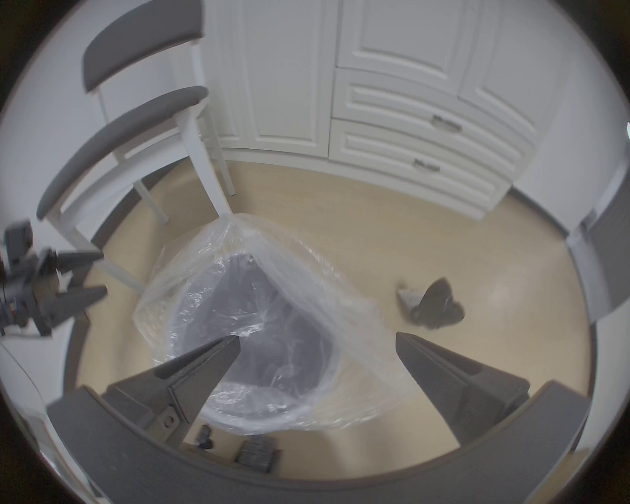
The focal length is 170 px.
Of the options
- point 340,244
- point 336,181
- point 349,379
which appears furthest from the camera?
point 336,181

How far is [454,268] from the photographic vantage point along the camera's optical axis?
0.492 m

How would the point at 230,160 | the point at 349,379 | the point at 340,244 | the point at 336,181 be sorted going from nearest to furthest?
the point at 349,379, the point at 340,244, the point at 336,181, the point at 230,160

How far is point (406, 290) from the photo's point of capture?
17.93 inches

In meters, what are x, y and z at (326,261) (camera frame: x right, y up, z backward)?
(0.033, -0.026, -0.500)

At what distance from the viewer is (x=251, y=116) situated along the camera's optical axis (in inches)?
23.15

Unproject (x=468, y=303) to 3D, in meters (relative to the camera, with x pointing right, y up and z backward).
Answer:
(0.497, -0.164, -0.425)

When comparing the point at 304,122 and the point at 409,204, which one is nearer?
the point at 304,122

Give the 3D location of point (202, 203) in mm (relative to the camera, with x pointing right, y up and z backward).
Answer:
(-491, 213, -646)

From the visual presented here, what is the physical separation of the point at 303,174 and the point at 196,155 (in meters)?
0.600

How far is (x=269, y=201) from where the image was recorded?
646 millimetres

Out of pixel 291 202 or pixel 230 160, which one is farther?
pixel 230 160

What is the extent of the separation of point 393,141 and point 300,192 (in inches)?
16.26

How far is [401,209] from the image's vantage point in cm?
63.8

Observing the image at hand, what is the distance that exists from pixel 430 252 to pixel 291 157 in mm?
709

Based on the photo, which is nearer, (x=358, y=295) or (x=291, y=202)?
(x=358, y=295)

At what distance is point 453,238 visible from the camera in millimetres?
567

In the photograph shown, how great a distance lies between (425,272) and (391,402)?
0.384 metres

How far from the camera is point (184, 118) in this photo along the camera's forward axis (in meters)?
0.155

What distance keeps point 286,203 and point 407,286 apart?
1.685 ft

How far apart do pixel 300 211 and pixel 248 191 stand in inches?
10.28

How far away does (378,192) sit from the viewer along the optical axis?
691mm

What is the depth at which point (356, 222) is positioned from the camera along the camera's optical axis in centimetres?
59.3
